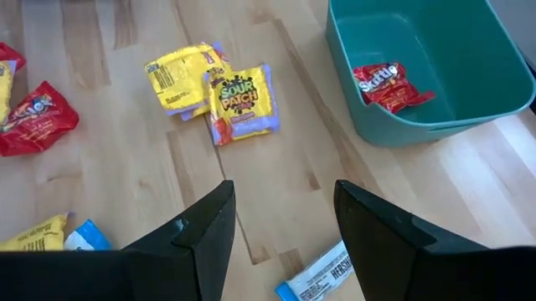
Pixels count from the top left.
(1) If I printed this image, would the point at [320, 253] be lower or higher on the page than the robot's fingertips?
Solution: In the image, the point at [320, 253] appears lower than the robot's fingertips.
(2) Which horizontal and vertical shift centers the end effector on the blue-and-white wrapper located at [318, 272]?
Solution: The planar move that aligns the end effector with the blue-and-white wrapper located at [318, 272] is 33 millimeters to the right and 124 millimeters down.
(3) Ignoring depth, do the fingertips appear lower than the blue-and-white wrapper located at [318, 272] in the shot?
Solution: No.
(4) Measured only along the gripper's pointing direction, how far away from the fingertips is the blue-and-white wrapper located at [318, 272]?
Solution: Measured along the approach axis, the fingertips are short of the blue-and-white wrapper located at [318, 272] by 84 millimeters.
